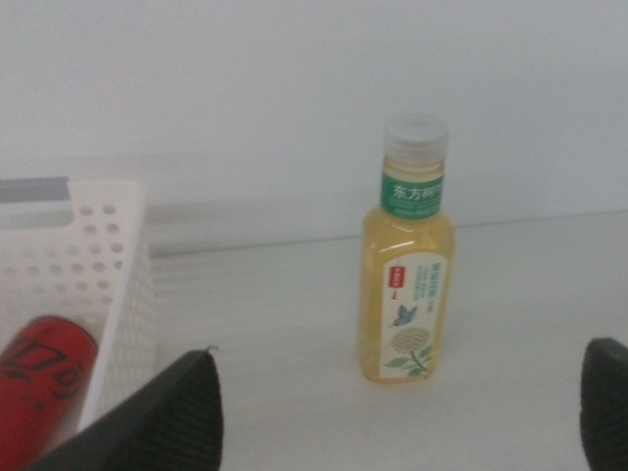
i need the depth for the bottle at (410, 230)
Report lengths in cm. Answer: Close to 38.6 cm.
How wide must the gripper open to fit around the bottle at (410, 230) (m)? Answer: I'd put it at 0.061 m.
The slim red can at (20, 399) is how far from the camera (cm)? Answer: Estimated at 35.0 cm.
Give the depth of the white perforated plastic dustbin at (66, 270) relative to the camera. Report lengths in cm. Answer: 43.5 cm.
